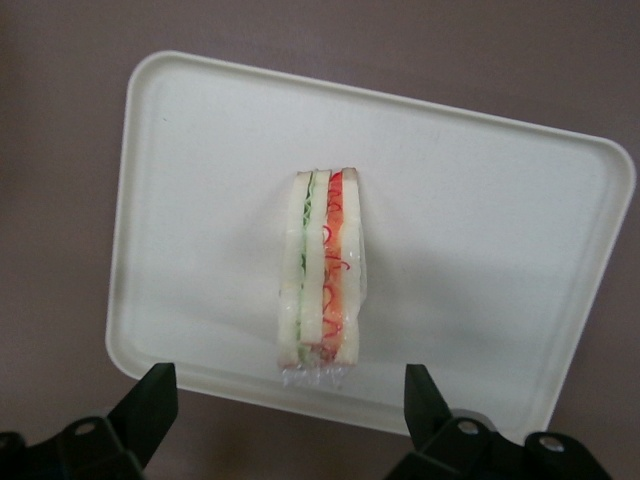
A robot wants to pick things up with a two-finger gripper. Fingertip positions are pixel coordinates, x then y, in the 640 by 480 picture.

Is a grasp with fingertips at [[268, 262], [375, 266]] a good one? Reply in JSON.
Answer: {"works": true}

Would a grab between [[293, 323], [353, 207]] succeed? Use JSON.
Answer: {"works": false, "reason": "finger_hits_object"}

